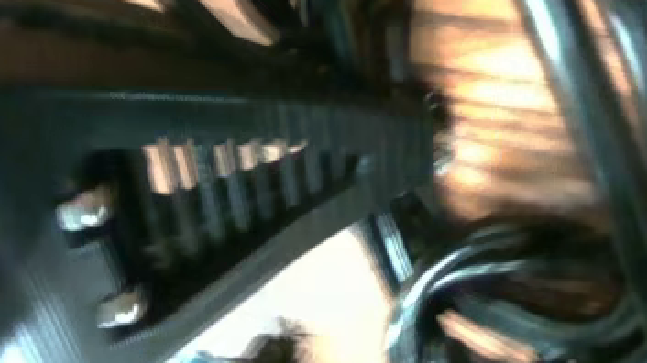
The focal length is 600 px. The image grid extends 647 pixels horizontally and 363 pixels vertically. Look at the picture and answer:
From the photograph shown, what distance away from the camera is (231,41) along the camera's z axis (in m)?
0.105

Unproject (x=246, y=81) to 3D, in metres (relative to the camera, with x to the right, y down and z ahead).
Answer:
(-0.012, -0.016, 0.098)

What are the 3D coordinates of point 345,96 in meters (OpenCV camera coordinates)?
(0.004, -0.015, 0.107)

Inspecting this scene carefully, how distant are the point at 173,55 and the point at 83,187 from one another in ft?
0.082

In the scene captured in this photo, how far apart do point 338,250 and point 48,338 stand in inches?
4.40

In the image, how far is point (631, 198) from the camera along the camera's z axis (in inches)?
2.88

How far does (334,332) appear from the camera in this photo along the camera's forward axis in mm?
248

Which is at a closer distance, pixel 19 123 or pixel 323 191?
pixel 19 123

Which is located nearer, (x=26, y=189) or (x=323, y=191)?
(x=26, y=189)

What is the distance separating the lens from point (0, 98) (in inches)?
3.08

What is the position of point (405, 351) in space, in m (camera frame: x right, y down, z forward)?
(0.019, 0.039, 0.139)

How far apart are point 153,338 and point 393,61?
0.224 feet

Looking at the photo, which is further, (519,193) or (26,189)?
(519,193)

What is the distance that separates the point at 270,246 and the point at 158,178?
0.024 m

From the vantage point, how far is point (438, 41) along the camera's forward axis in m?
0.108

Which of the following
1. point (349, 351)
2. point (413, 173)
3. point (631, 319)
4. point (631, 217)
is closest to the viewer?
point (631, 217)

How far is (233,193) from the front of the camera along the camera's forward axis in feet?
0.346

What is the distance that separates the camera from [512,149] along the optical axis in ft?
0.351

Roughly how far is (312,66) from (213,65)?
19 millimetres

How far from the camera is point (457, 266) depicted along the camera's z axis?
126mm

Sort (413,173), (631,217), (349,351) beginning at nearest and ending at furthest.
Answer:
(631,217) → (413,173) → (349,351)

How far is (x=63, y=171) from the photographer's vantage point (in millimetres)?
86
